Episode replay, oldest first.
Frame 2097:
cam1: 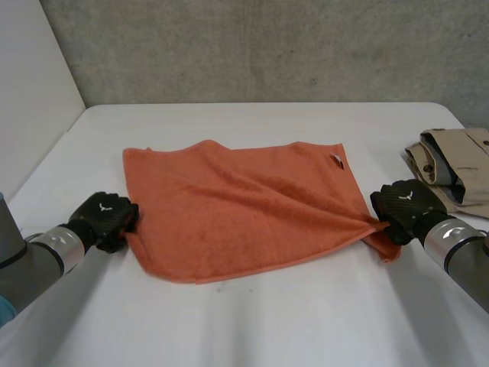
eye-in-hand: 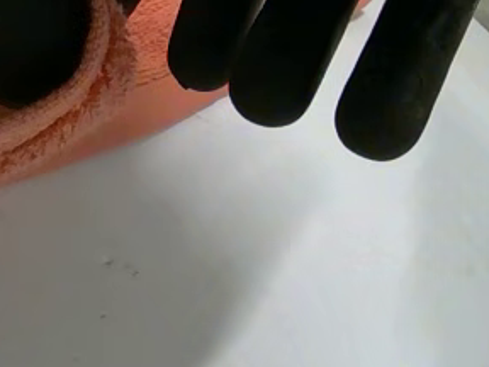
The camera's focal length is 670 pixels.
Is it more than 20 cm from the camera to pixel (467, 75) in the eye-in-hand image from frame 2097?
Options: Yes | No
Yes

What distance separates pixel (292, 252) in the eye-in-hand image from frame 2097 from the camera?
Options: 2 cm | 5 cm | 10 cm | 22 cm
22 cm

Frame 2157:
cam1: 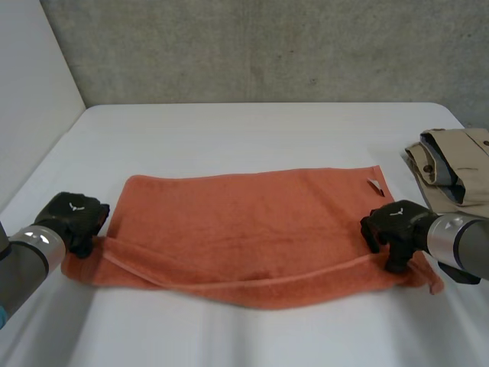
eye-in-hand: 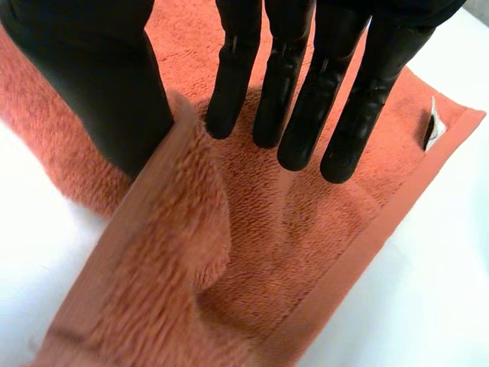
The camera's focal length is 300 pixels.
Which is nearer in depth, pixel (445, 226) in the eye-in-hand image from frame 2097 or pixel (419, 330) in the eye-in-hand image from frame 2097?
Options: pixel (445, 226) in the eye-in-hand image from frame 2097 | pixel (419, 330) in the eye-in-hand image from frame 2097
pixel (419, 330) in the eye-in-hand image from frame 2097

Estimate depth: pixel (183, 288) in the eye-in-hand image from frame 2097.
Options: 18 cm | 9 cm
18 cm

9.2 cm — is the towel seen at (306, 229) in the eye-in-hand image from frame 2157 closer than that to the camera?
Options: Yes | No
No

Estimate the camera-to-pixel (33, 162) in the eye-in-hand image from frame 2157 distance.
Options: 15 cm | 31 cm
15 cm

